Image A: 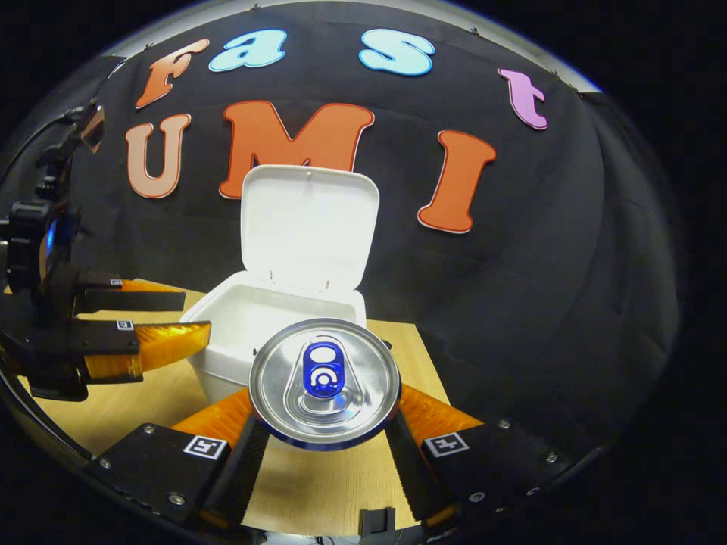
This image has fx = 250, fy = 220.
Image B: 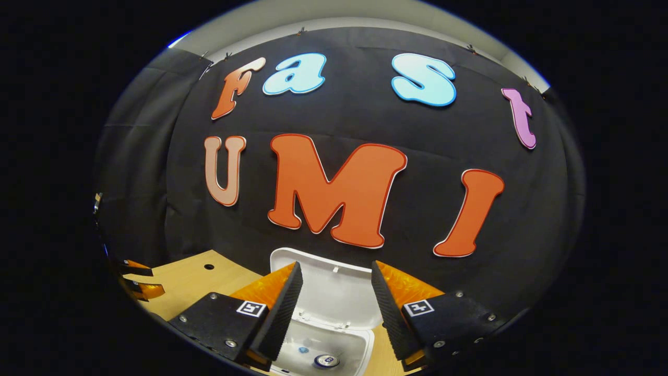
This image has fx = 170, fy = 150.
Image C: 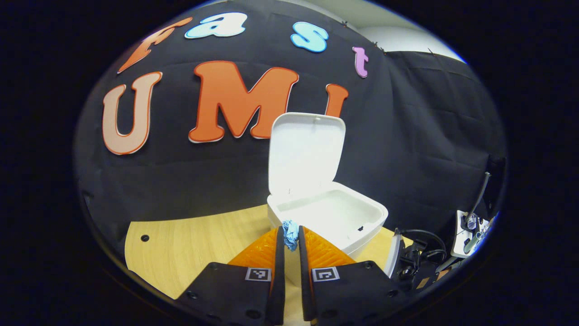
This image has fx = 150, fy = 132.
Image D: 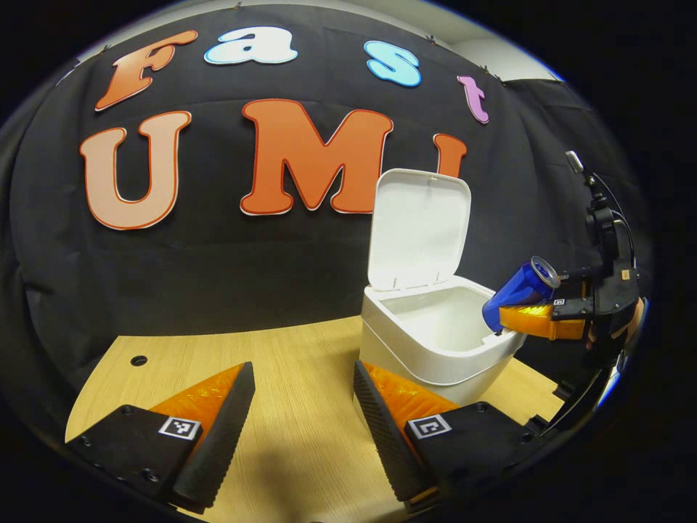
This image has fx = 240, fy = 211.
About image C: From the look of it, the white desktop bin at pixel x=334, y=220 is 37 cm from the camera.
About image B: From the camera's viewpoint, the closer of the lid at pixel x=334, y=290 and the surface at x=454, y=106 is the lid at pixel x=334, y=290.
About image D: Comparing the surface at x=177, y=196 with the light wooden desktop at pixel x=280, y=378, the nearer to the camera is the surface at x=177, y=196.
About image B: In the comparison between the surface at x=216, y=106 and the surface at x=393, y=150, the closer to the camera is the surface at x=393, y=150.
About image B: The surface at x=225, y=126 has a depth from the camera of 47 cm.
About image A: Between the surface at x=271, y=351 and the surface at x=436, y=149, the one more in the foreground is the surface at x=271, y=351.
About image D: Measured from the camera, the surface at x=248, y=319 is 56 cm away.
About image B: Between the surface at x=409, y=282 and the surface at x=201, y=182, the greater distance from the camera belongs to the surface at x=201, y=182.
